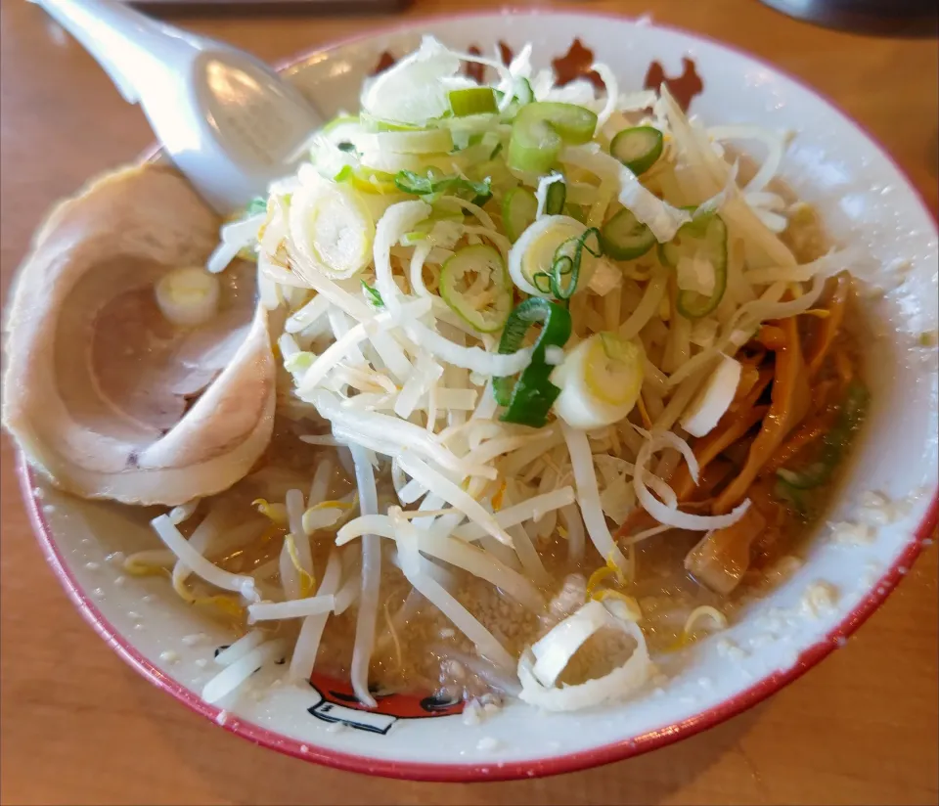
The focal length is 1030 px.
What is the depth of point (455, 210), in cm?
22.7
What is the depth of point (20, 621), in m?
0.260
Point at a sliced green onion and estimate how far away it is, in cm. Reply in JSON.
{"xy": [539, 371], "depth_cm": 21.9}
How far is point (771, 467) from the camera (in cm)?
24.5
